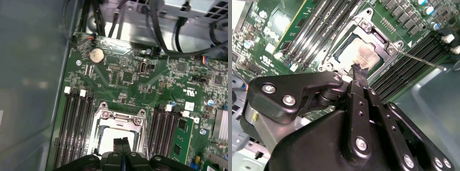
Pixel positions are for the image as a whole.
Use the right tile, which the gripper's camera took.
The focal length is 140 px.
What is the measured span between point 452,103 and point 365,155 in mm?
141

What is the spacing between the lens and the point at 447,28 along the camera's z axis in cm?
15.3

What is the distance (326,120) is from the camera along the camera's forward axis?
0.250 ft

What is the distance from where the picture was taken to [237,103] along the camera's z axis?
0.812 ft

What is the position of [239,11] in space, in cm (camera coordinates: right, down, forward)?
(-11.7, -8.1, 15.5)

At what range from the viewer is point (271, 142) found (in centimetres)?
6.4

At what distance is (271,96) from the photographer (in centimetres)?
6.9

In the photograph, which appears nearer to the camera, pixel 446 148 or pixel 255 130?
pixel 255 130

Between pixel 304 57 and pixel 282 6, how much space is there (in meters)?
0.062

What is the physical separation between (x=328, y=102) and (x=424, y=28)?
5.85 inches

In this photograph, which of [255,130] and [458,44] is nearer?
[255,130]

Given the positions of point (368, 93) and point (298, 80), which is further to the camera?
point (368, 93)

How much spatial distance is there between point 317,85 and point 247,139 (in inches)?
6.11

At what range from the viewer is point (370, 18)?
16.3 cm

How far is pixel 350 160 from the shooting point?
0.059 m

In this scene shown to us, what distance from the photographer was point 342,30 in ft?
0.560

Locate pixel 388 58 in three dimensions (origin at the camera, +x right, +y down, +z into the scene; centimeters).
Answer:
(5.5, -3.4, 18.1)

